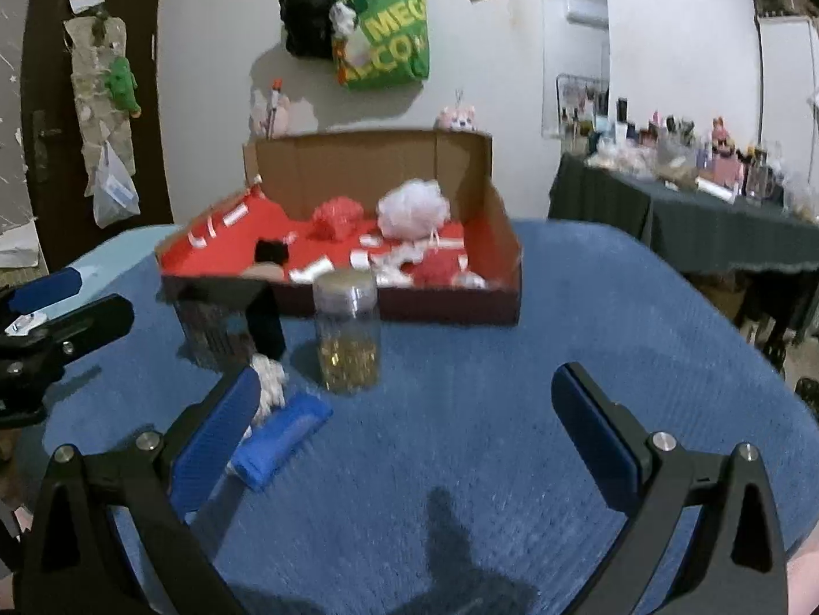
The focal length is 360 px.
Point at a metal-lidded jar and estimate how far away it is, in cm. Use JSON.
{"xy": [347, 318], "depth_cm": 20.7}
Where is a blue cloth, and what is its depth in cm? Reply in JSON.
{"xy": [443, 490], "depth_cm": 15.7}
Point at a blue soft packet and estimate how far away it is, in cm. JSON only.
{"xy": [266, 449], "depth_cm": 16.7}
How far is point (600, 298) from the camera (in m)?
0.325
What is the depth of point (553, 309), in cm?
31.3
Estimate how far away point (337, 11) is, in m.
0.938
